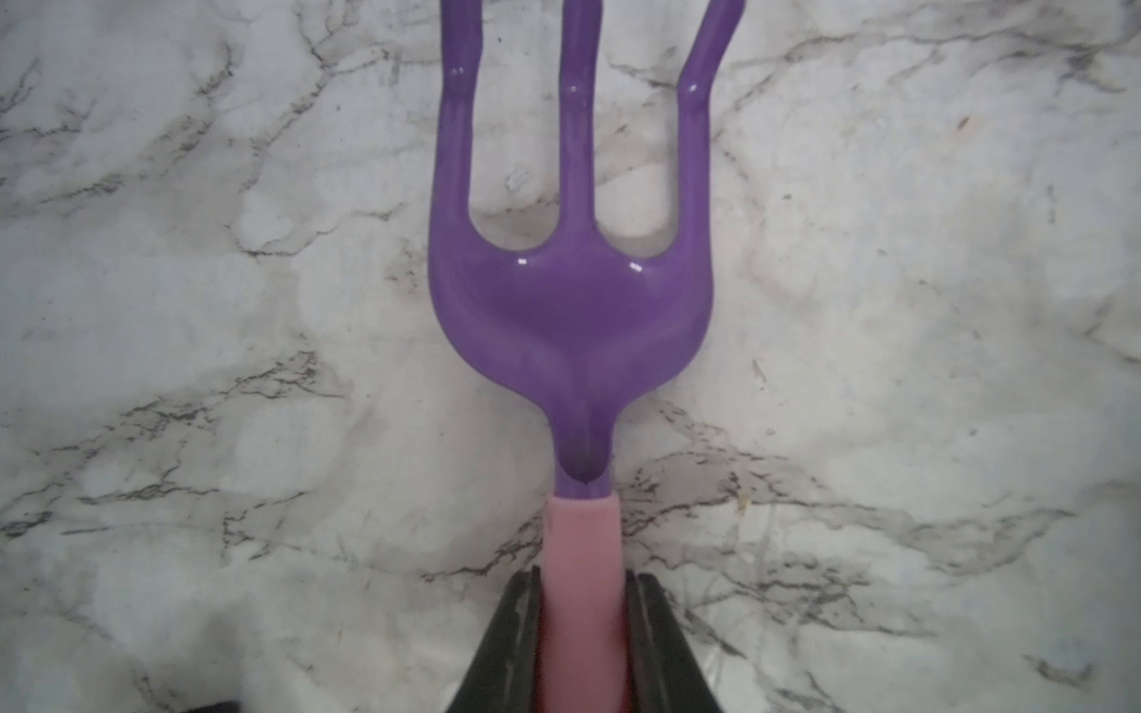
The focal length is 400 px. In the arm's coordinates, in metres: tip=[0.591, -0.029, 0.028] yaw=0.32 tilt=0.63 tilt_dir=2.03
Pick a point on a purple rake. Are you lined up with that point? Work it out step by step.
Purple rake: at (571, 307)
Where the gripper would land if lowered vertically: (576, 589)
Offset right in the image: about 0.000 m
Offset up in the image: about 0.065 m
Image right, in the arm's axes = (cos(yaw), sin(yaw)) = (cos(0.32), sin(0.32)) = (0.949, 0.315)
Image up, in the arm's axes = (-sin(yaw), cos(yaw)) = (-0.315, 0.949)
Move = offset right * image right + offset up * image up = 0.000 * (0.949, 0.315) + 0.065 * (-0.315, 0.949) = (-0.020, 0.062) m
Goal = tip + move = (0.591, -0.029) + (-0.020, 0.062) = (0.571, 0.033) m
Length of the move = sqrt((-0.020)^2 + 0.062^2) = 0.065 m
Lined up (within 0.02 m)? 0.065 >= 0.02, so no
